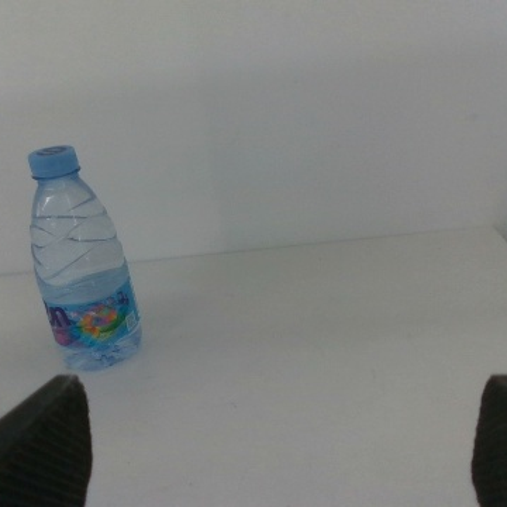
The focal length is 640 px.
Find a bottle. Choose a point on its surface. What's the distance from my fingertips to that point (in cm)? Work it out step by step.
Where the fingertips would meet: at (284, 422), depth ≈ 11.9 cm
Bottle: at (82, 269), depth ≈ 44.7 cm
Forward = object depth − fingertip depth = 44.7 − 11.9 = 32.8 cm
Right of the fingertips ≈ -12.3 cm
Down from the fingertips ≈ -2.0 cm
Total distance = √(forward² + right² + down²) = √(32.8² + (-12.3)² + (-2.0)²) = 35.1 cm
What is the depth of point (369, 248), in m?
0.621
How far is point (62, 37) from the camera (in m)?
0.569
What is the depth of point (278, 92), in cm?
58.5
